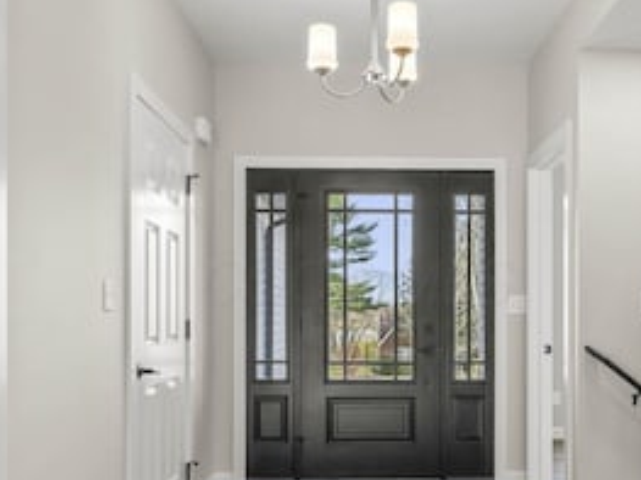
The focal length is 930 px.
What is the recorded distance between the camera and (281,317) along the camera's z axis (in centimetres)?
572

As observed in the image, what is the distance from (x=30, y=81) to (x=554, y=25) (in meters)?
3.19

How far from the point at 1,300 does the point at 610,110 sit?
122 inches

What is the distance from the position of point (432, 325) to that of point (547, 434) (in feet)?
3.11

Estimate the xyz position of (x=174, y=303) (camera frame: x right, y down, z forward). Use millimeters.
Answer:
(-710, 313, 4539)

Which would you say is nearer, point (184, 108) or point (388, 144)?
point (184, 108)

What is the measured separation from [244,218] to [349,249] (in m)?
0.67

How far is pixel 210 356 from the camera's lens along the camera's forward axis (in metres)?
5.56

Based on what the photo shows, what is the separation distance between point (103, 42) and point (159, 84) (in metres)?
0.93

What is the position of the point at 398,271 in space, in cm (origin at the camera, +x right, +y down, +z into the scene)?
(49, 20, 570)

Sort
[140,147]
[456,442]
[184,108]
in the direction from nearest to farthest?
1. [140,147]
2. [184,108]
3. [456,442]

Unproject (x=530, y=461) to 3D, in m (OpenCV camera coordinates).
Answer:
(1.26, 1.34, 5.47)

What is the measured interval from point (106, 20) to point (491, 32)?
2.47 meters

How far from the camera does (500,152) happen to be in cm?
568

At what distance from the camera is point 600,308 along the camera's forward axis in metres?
4.31

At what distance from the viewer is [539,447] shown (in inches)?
215

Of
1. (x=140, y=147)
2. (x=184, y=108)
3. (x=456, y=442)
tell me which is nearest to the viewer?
(x=140, y=147)

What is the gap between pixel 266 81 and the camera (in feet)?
18.9

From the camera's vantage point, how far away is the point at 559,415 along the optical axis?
7.70 meters

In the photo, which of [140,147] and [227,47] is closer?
[140,147]

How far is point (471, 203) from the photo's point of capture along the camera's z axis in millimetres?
5709

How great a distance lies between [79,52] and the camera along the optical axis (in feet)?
9.92

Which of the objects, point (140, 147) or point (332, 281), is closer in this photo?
point (140, 147)
